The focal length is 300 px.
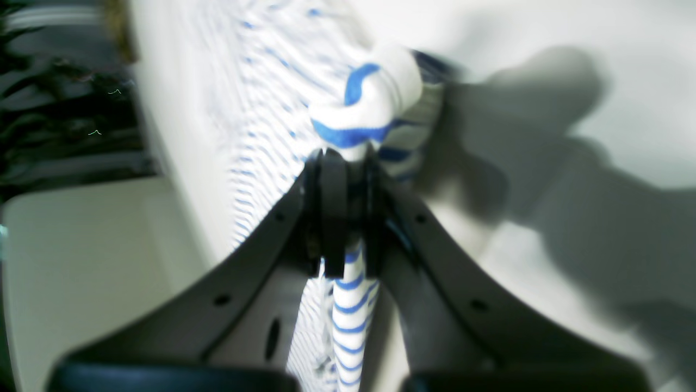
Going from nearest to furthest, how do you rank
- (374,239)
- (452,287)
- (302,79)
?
(452,287) → (374,239) → (302,79)

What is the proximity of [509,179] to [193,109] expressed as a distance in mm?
521

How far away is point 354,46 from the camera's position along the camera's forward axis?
180mm

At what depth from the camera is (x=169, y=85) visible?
0.603 m

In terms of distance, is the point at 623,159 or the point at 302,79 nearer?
the point at 623,159

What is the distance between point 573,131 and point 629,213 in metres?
0.033

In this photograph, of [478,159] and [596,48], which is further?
[478,159]

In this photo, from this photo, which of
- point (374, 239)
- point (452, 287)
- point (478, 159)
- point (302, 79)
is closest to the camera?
point (452, 287)

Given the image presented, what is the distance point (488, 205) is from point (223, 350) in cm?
12.7

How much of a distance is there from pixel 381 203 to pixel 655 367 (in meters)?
0.118

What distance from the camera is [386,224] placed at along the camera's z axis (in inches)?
3.46

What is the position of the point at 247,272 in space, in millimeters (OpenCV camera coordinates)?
(-22, 17, 65)

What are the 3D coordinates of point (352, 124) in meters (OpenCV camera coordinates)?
(0.001, -0.024, 0.101)

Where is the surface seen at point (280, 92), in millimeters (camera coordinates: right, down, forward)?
(-56, -85, 245)

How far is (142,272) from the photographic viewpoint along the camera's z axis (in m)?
0.786

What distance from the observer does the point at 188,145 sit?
1.951 feet

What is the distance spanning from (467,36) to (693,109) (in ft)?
0.256

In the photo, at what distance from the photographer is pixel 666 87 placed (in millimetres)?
87

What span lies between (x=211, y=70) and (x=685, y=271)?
0.451 meters

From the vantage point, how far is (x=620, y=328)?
11.1 centimetres

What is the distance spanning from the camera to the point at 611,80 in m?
0.096

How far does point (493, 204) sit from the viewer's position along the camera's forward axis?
138mm

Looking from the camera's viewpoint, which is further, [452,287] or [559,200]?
[559,200]
